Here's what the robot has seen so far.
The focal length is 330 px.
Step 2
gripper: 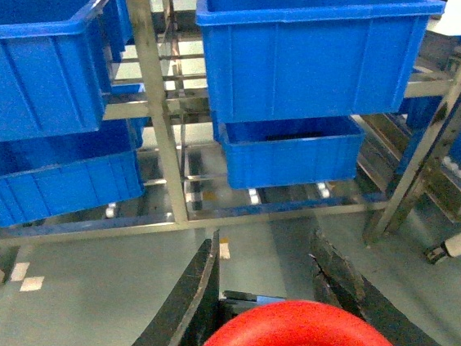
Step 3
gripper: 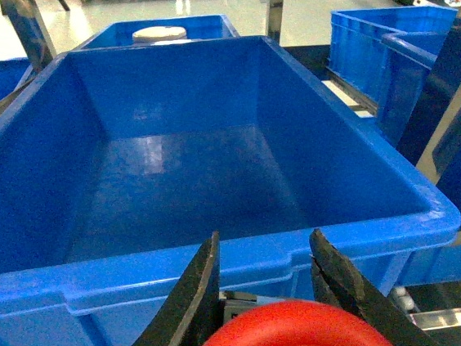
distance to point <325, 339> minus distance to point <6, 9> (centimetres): -74.6
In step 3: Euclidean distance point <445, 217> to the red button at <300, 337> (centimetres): 17.9
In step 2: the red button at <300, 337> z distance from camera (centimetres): 6.3
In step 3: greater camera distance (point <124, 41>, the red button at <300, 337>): point <124, 41>
